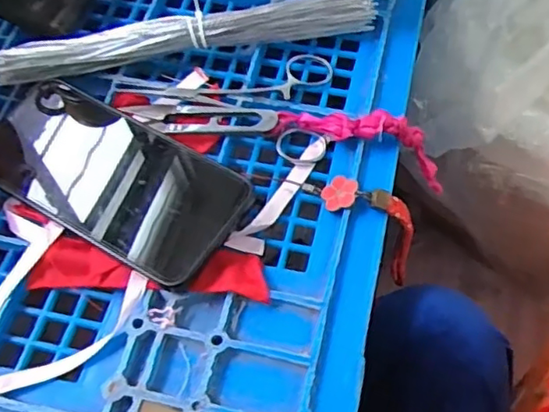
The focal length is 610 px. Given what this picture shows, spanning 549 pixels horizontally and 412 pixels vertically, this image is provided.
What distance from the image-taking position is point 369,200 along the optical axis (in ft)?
1.204

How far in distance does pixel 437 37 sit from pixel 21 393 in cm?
44.1

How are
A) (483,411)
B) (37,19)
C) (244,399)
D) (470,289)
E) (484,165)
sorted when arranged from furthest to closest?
1. (470,289)
2. (484,165)
3. (37,19)
4. (483,411)
5. (244,399)

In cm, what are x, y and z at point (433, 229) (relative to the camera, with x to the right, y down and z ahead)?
(24.1, 3.5, 90.3)

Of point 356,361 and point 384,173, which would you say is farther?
point 384,173

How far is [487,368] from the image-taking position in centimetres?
36.9

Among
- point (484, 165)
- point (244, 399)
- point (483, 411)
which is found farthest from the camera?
point (484, 165)

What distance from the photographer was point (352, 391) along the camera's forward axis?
0.325m

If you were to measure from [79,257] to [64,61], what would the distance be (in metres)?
0.138

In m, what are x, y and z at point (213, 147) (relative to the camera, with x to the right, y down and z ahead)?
(-0.038, -0.038, 0.401)

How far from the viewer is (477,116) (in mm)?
550

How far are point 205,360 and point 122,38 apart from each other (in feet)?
0.750

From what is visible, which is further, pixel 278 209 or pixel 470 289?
pixel 470 289

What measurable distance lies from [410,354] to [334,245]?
83 millimetres

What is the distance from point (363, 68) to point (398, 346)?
0.622 ft

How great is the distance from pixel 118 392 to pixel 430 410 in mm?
174

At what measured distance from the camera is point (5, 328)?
35.9 cm

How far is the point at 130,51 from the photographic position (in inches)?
16.83

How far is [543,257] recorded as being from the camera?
25.15 inches

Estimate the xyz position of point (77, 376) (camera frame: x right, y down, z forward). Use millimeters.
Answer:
(-102, 90, 342)

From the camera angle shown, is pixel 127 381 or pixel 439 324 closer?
pixel 127 381

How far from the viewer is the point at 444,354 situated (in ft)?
1.193

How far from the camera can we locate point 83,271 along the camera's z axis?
1.184 feet
